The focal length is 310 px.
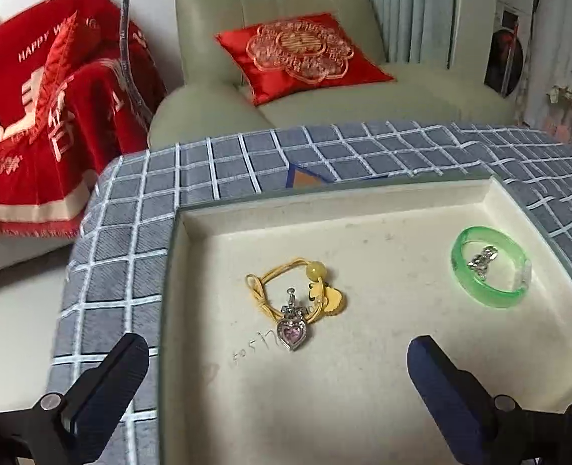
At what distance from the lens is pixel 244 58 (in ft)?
2.610

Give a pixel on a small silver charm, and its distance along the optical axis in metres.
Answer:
(482, 261), 0.205 metres

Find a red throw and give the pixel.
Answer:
(22,104)

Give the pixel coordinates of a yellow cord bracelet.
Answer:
[273,285]

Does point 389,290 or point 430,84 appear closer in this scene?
point 389,290

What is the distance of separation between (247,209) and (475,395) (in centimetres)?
19.8

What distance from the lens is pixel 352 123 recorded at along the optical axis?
0.388 metres

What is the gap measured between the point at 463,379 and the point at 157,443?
0.407ft

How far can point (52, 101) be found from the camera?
1.797ft

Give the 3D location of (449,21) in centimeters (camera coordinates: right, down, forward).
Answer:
(62.5, -80.9, 85.5)

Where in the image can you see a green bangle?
[492, 299]

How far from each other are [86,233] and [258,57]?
71.7 centimetres

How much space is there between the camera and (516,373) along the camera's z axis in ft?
0.478

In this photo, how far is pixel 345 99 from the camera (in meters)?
0.686

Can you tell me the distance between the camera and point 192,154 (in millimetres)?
345

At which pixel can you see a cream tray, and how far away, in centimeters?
(273,431), 13.9 centimeters

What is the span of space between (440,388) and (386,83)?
0.861m

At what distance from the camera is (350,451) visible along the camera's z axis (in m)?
0.129

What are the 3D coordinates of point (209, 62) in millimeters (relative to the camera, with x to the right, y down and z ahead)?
(-245, -563, 889)

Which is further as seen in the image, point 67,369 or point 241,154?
point 241,154

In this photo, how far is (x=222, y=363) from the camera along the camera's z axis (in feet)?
0.549

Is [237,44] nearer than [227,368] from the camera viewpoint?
No

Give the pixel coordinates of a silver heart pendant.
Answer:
(292, 333)
